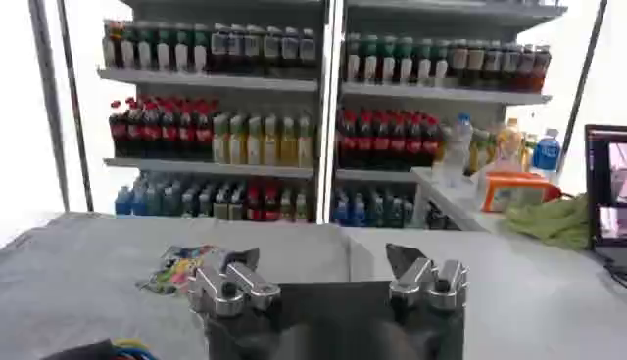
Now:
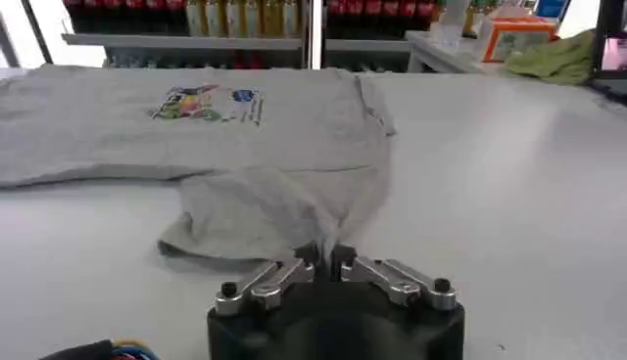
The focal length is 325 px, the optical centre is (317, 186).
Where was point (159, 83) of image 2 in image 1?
[160, 237]
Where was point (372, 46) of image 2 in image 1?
[381, 177]
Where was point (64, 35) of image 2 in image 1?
[104, 159]
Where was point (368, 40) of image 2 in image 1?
[377, 172]
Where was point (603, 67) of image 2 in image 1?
[603, 235]
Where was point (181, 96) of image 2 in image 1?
[175, 260]
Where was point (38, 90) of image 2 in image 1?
[49, 244]
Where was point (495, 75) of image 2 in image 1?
[494, 233]
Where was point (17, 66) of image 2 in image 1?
[64, 175]
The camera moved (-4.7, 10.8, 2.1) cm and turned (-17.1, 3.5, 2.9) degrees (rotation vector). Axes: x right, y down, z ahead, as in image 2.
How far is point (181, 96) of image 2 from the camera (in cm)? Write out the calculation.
Match in image 1: (175, 260)
Lens distortion: small
Corrected for the turn = (175, 260) rotated by (17.1, -3.5, -2.9) degrees = (156, 170)
Parallax in y = 170 − 96 = 74 px
Pixels from centre = 170 − 186 = -16 px
Depth = (focal length × move down − pixels from centre × move ahead) / parallax = (325 × 10.8 − (-16) × 2.1) / 74 = (3510 − (-33.6)) / 74 = 3543.6 / 74 = 47.9 cm
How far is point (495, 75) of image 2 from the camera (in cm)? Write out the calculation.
Match in image 1: (494, 233)
Lens distortion: small
Corrected for the turn = (494, 233) rotated by (17.1, -3.5, -2.9) degrees = (470, 127)
Parallax in y = 127 − 75 = 52 px
Pixels from centre = 127 − 186 = -59 px
Depth = (focal length × move down − pixels from centre × move ahead) / parallax = (325 × 10.8 − (-59) × 2.1) / 52 = (3510 − (-123.9)) / 52 = 3633.9 / 52 = 69.9 cm
